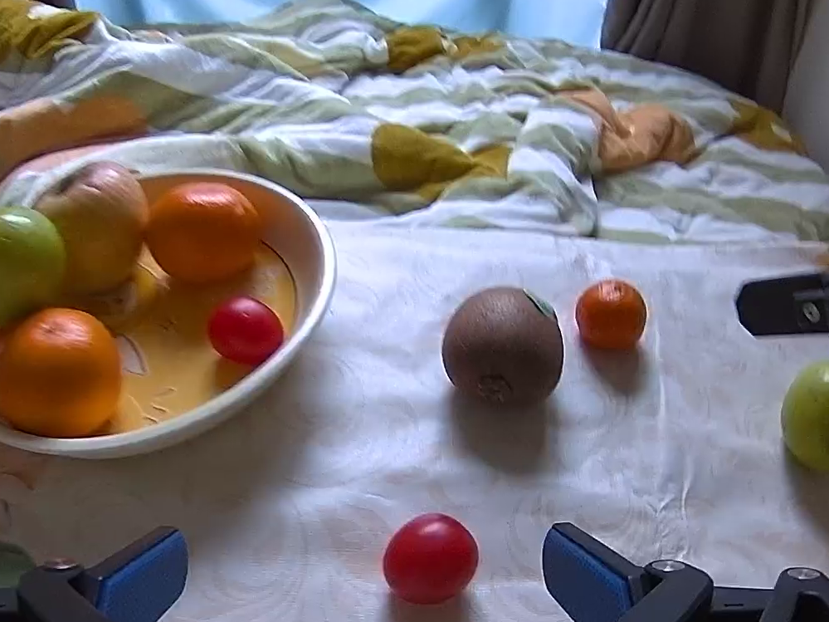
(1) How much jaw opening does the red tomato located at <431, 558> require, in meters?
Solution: 0.033 m
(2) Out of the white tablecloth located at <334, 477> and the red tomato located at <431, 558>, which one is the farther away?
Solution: The white tablecloth
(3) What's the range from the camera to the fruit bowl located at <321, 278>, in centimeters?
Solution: 27.1 cm
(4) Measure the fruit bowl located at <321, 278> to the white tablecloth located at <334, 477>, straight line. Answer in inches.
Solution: 3.5 in
